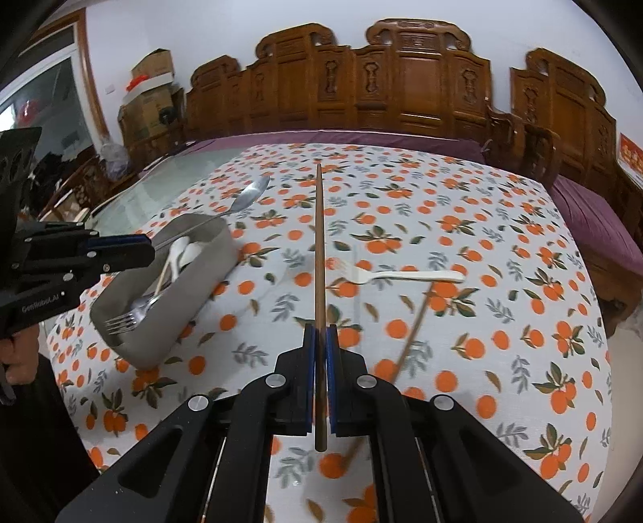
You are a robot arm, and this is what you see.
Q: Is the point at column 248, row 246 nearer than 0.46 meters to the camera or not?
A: Yep.
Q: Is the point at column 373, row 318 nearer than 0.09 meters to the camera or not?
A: Nope.
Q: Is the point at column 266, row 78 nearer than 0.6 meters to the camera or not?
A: Nope.
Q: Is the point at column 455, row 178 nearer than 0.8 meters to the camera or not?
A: Yep.
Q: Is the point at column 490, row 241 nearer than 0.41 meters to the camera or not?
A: Yep.
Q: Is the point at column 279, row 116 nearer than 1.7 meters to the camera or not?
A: Yep.
